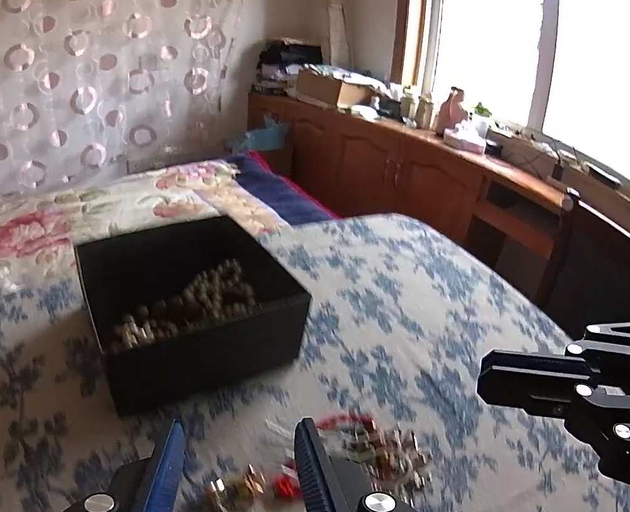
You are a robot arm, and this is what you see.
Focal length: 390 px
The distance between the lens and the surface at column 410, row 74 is 1.91 m.
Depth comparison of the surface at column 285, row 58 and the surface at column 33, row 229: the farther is the surface at column 285, row 58.
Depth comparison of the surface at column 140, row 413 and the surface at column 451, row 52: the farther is the surface at column 451, row 52.
